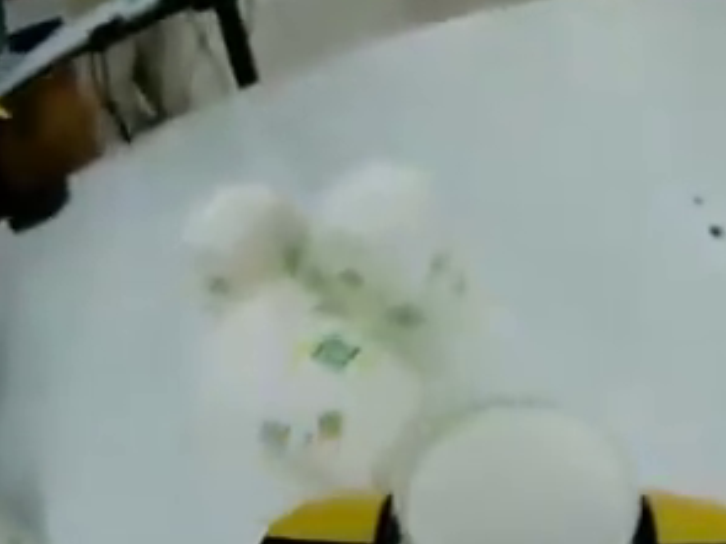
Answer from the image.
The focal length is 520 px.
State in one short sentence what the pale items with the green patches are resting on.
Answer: They are resting on a white tabletop.
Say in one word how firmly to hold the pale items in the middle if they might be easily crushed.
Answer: Gently
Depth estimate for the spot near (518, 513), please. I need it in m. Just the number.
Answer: 0.090
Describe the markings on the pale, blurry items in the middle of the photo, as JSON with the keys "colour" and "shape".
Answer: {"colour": "green", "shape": "diamond-like patches"}
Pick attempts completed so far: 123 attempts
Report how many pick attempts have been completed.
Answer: 123 attempts
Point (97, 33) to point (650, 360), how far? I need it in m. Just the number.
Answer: 0.609
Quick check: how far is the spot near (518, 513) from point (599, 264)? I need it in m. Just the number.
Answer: 0.209
